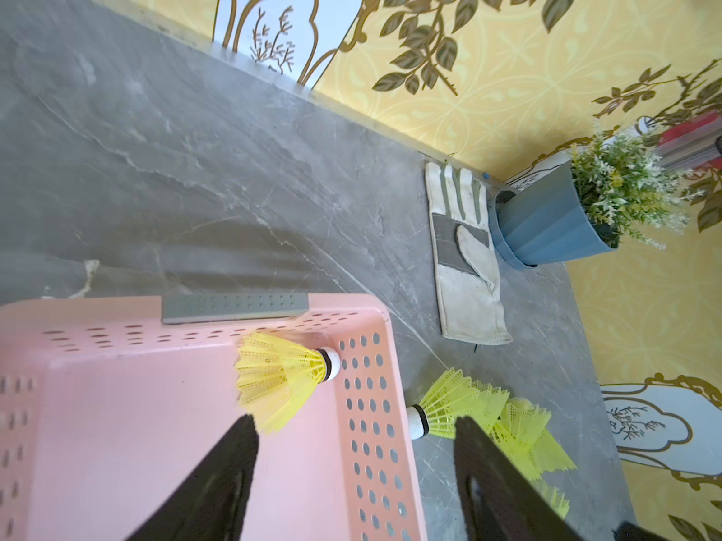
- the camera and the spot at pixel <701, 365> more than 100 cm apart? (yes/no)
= no
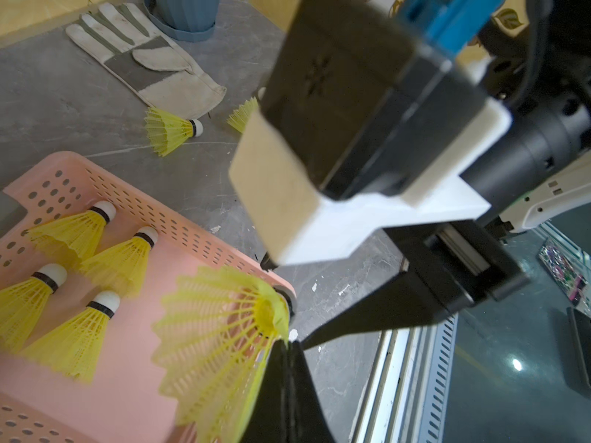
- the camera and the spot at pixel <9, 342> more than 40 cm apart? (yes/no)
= no
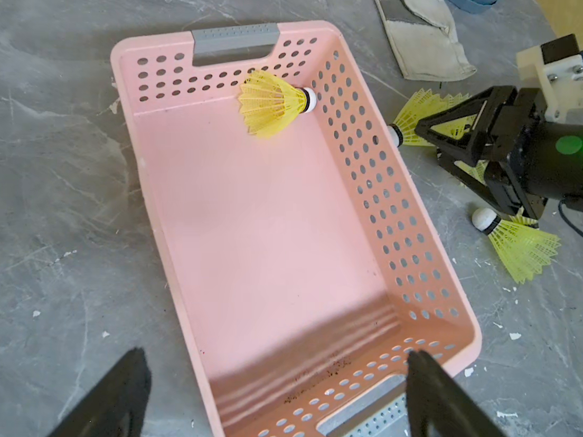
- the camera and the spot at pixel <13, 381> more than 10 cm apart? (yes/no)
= yes
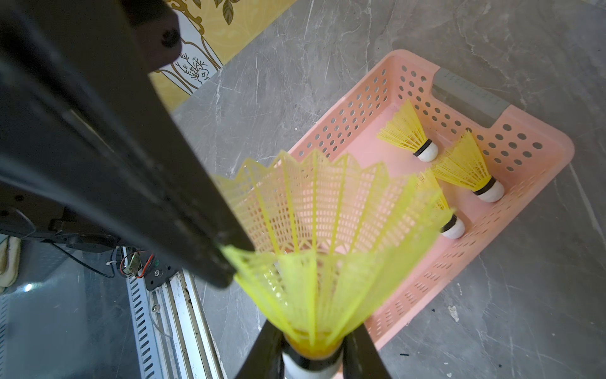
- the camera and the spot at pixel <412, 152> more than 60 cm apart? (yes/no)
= no
